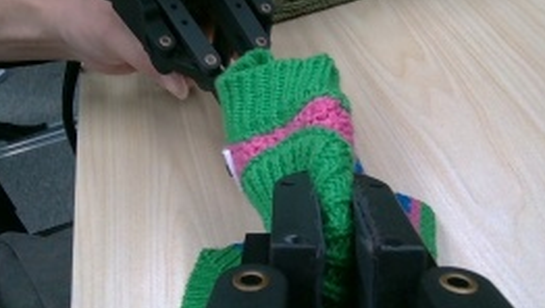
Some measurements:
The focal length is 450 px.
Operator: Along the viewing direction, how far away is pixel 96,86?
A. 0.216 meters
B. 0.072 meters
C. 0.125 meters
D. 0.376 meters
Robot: D
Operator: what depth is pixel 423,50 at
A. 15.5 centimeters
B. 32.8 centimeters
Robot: B
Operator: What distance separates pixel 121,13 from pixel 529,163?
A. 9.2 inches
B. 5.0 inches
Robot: A
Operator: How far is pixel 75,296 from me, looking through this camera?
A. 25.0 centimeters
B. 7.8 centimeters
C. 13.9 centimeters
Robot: A
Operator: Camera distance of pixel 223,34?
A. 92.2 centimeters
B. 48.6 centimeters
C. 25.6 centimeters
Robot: C
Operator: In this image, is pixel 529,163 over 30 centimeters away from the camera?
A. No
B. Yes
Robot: A
